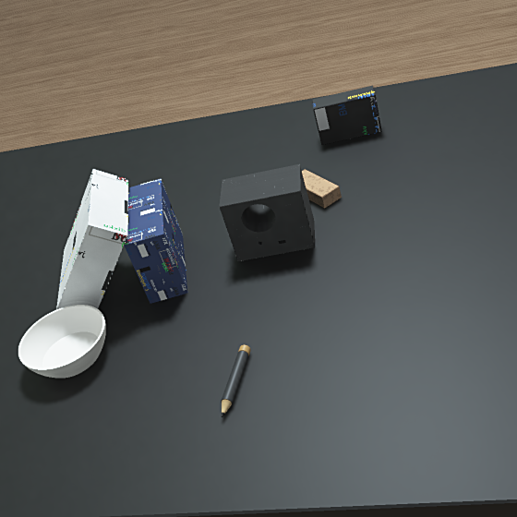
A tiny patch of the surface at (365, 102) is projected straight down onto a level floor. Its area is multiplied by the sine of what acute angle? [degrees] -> 1
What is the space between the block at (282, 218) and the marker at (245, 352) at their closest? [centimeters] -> 16
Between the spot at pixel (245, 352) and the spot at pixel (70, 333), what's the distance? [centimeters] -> 24
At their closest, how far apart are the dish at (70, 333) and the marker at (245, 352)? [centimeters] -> 16
